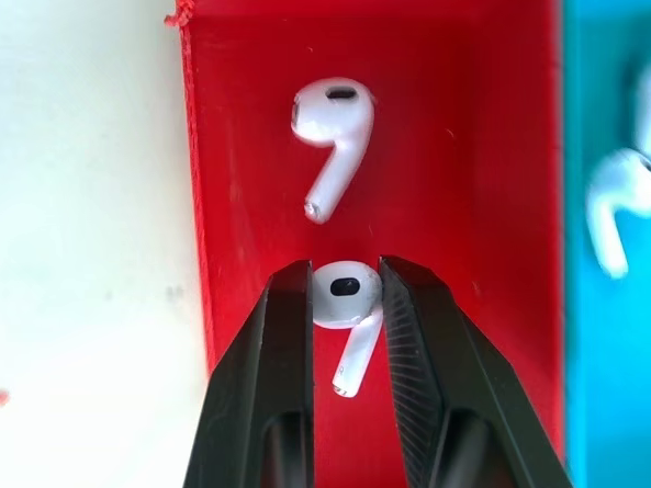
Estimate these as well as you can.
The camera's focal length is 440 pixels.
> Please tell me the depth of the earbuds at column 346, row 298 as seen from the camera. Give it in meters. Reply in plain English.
The estimated depth of the earbuds at column 346, row 298 from the camera is 0.098 meters.
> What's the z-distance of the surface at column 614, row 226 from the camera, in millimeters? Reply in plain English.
The camera is separated from the surface at column 614, row 226 by 136 millimeters.
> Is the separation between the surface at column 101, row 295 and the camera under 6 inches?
Yep
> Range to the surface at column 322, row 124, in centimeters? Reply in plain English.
The distance from the camera to the surface at column 322, row 124 is 11.1 centimeters.
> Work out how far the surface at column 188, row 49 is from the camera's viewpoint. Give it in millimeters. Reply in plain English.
Along the camera's viewing axis, the surface at column 188, row 49 is 117 millimeters out.
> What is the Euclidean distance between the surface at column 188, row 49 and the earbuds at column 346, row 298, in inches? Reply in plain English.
The actual distance between the surface at column 188, row 49 and the earbuds at column 346, row 298 is close to 3.2 inches.
